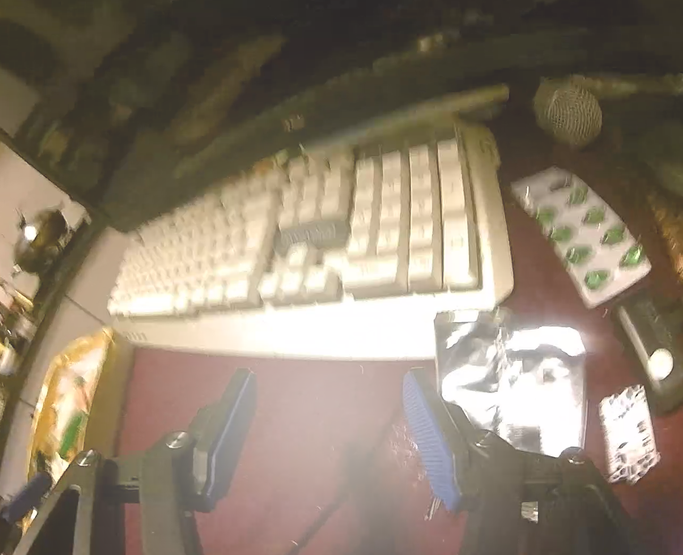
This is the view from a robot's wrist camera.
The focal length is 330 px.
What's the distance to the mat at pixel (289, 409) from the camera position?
18 centimeters, roughly.
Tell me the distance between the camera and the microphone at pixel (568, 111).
17 centimeters or so.
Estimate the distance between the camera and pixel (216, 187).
Its depth is about 32 centimeters.
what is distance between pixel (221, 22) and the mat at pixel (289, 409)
Around 27 centimeters, point to point.
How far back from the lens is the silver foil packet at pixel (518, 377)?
About 11 centimeters.
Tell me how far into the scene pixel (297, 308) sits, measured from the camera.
Somewhere near 22 centimeters.
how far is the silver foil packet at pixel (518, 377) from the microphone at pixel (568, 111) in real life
About 19 centimeters apart.
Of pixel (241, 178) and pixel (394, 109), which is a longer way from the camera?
Pixel (241, 178) is further.
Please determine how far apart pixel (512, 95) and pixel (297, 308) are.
My estimate is 24 centimeters.
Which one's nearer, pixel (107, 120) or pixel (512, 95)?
Pixel (512, 95) is the nearer one.
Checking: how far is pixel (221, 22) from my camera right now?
Around 17 centimeters.
